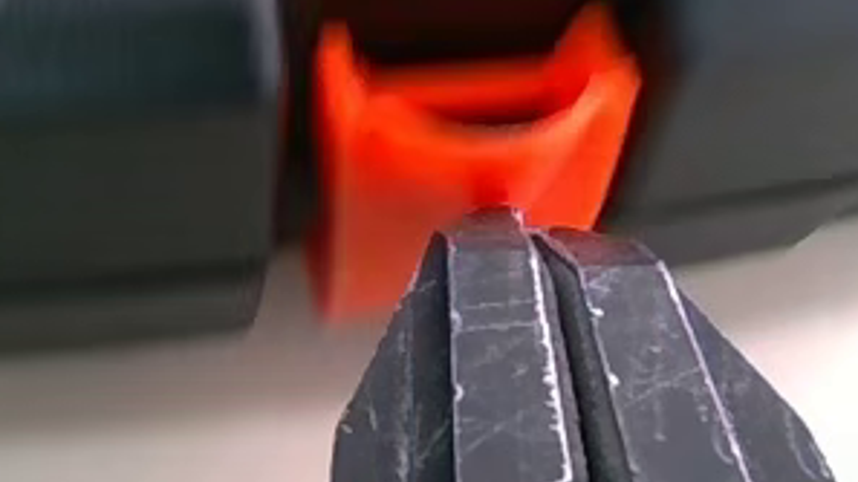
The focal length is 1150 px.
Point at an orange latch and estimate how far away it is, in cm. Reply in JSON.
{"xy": [426, 145], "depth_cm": 10.1}
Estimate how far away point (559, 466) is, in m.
0.064
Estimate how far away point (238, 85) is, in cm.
9.7
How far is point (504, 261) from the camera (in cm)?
8.2
